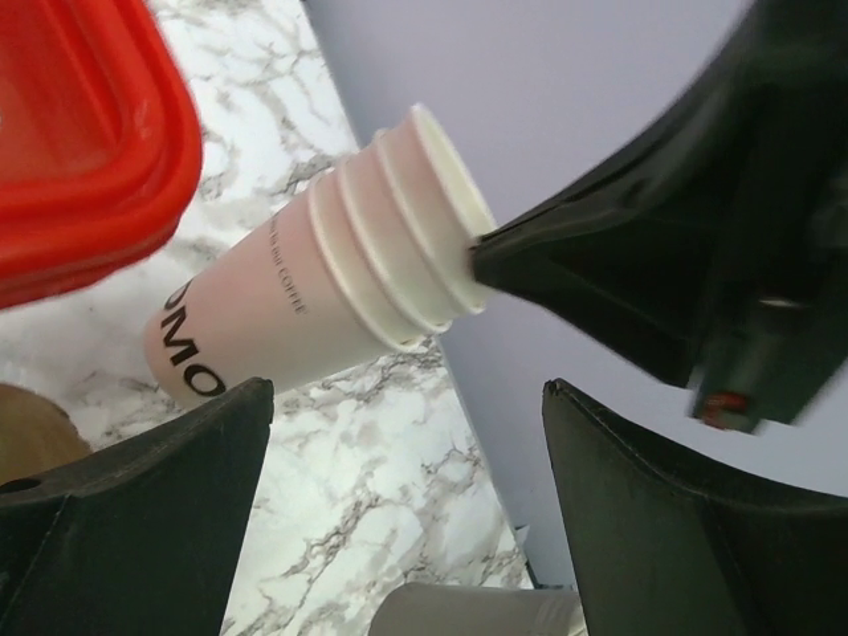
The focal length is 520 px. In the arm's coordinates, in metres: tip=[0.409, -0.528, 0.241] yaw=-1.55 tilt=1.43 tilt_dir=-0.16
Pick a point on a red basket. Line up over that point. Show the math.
Red basket: pixel (98, 118)
Where the gripper would land: (405, 389)
Offset right in the picture ~ -0.094 m
Offset up in the picture ~ 0.016 m
Picture right, in the arm's axes = (cos(yaw), sin(yaw)) = (cos(-1.55), sin(-1.55)) = (0.021, -1.000)
Picture up, in the arm's axes = (-sin(yaw), cos(yaw)) = (1.000, 0.021)
Move = offset right * picture right + offset up * picture up = -0.094 * (0.021, -1.000) + 0.016 * (1.000, 0.021) = (0.014, 0.094) m
Target = tip + move = (0.409, -0.528) + (0.014, 0.094) = (0.423, -0.434) m
Length of the move = sqrt(0.014**2 + 0.094**2) = 0.095 m
Lined up before moving (within 0.02 m)? 0.095 >= 0.02, so no
